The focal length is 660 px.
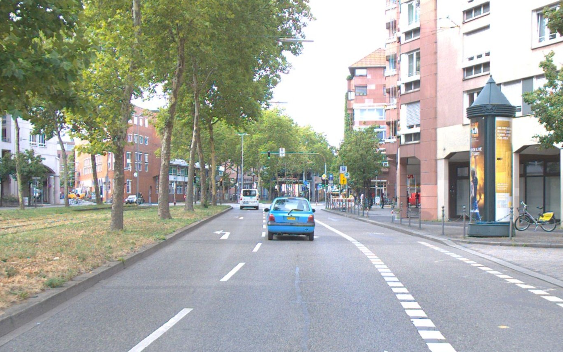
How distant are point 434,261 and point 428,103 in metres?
20.6

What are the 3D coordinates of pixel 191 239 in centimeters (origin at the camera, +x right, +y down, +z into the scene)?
(-293, 198, 2183)

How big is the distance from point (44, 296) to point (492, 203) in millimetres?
17053

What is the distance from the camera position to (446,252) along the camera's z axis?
17891 millimetres

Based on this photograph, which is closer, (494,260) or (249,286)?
(249,286)

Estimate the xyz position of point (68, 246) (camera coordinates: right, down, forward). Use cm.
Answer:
(-502, 160, 1583)

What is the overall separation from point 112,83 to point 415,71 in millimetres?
20748

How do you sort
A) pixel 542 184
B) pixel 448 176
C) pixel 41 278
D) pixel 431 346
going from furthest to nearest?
pixel 448 176, pixel 542 184, pixel 41 278, pixel 431 346

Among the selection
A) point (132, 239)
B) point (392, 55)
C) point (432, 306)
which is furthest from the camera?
point (392, 55)

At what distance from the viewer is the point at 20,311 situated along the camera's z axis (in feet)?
25.4

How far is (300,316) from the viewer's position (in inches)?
332

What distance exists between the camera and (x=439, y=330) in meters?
7.48

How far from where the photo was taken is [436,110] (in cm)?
3436

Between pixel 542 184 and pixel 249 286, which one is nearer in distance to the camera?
pixel 249 286

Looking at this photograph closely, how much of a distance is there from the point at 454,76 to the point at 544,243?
50.6 ft

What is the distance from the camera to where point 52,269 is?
36.5 feet

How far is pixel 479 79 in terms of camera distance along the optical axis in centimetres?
3144

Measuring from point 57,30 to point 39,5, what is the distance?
216cm

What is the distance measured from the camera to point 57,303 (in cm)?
887

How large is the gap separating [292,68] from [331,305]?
3571 cm

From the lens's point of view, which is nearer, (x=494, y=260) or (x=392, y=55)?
(x=494, y=260)

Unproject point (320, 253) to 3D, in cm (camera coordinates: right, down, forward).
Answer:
(102, 191, 1704)

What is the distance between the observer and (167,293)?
10193 mm
